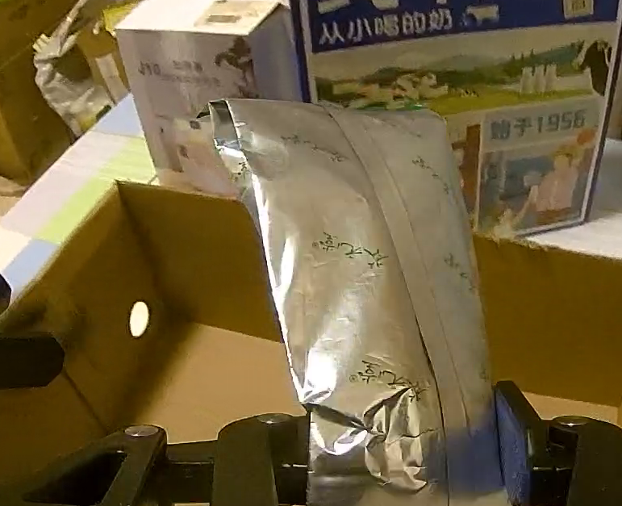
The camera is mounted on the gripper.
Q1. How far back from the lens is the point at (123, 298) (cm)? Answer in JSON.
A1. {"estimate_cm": 39.0}

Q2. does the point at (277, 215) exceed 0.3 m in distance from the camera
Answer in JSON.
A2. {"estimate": false}

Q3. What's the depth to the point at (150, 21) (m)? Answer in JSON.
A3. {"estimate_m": 0.435}

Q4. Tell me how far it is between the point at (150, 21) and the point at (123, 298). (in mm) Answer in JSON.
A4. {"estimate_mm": 211}

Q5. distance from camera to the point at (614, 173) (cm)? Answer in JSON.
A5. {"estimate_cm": 51.2}

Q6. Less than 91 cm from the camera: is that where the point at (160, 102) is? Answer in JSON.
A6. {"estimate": true}

